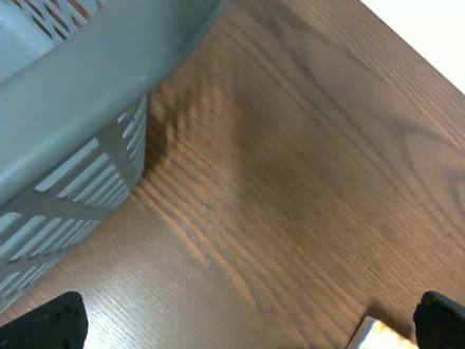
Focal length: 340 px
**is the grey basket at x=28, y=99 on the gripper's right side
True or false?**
False.

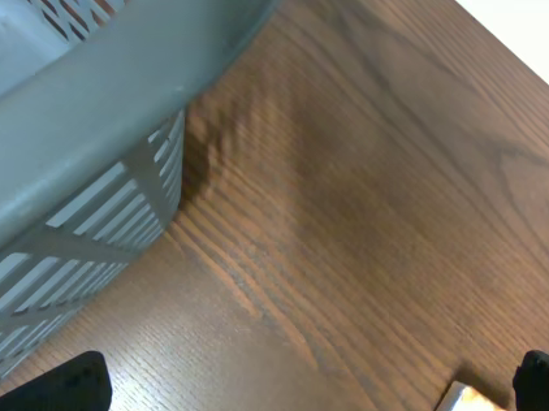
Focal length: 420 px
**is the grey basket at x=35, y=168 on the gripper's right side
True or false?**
False.

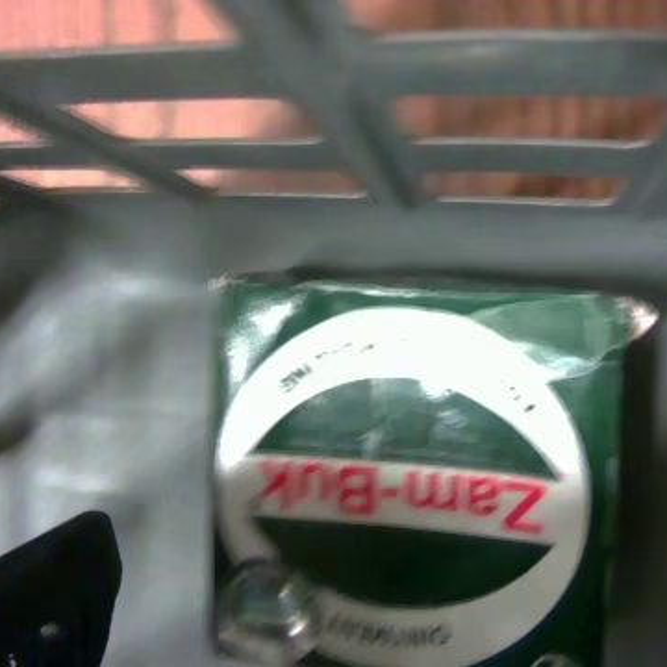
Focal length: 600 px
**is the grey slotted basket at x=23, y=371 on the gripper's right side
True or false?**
False.

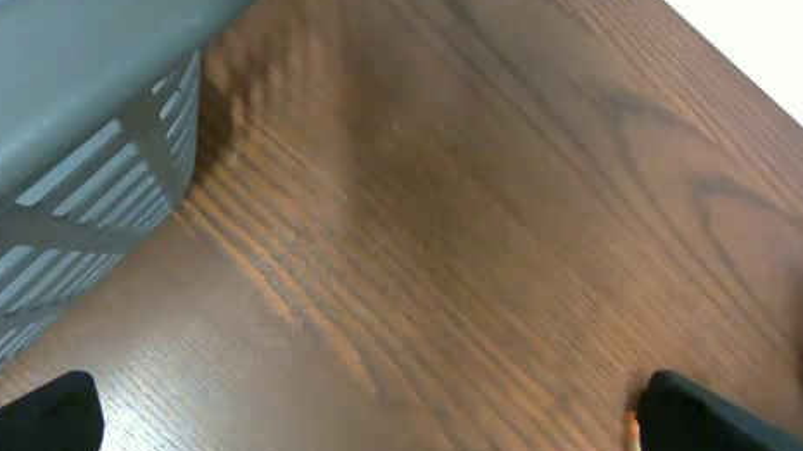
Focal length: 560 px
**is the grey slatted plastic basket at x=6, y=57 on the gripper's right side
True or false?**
False.

